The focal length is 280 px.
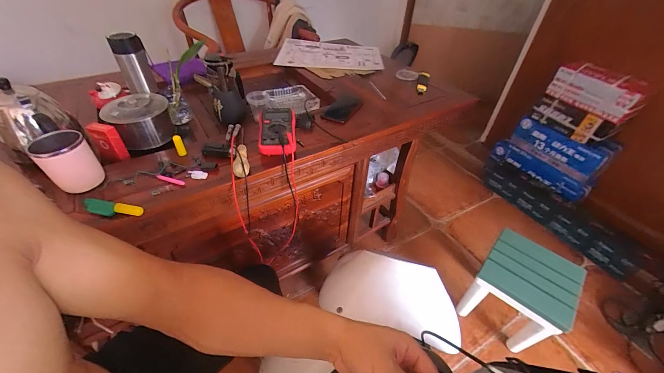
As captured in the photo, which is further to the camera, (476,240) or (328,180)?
(476,240)

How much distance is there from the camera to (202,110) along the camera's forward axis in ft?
2.870

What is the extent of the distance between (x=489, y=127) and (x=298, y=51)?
140.9 centimetres

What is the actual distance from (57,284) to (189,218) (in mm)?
391

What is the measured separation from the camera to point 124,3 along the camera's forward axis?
973 mm

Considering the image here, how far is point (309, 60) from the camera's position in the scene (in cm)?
106.5

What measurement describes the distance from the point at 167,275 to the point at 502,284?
977 mm

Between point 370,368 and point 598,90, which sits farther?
point 598,90

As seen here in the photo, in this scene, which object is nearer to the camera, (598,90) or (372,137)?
(372,137)

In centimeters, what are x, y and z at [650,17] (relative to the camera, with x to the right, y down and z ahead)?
(137.4, -72.8, 121.1)

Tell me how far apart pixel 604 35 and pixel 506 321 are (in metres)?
1.370

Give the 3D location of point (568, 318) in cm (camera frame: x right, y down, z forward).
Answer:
(68.5, 38.2, 81.4)

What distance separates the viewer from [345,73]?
1.037m

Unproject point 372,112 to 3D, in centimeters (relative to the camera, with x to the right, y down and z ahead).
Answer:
(12.3, -22.2, 84.7)

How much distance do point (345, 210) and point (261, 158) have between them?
45.4cm

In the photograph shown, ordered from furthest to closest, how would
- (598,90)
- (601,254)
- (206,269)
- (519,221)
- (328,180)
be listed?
(519,221)
(601,254)
(598,90)
(328,180)
(206,269)

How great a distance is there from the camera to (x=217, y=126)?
851 mm

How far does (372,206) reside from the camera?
3.647 ft

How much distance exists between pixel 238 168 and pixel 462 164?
1.544 meters

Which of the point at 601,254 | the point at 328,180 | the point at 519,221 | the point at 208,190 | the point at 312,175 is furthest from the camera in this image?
the point at 519,221

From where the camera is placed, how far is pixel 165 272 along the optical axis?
308mm

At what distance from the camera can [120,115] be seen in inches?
25.22

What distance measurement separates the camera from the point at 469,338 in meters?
1.069
